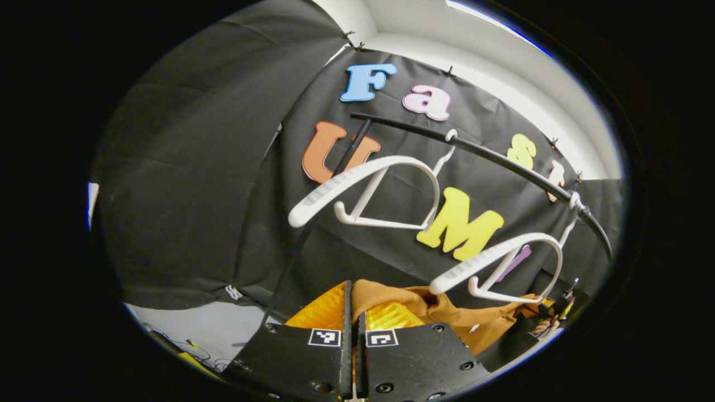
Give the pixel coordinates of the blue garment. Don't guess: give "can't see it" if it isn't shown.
can't see it
Estimate how far from the lens the black rail @ (491,153) is. Don't guess: give "can't see it" if it isn't shown.
roughly 7.4 inches
